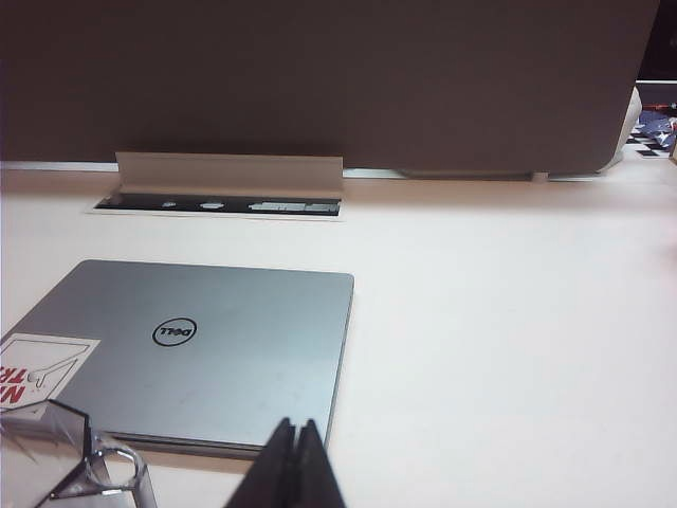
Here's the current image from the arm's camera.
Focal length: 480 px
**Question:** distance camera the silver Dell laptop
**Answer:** 43 centimeters

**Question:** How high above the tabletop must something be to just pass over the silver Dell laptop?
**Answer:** 2 centimeters

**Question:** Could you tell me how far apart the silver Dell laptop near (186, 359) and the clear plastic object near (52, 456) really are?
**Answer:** 12 centimeters

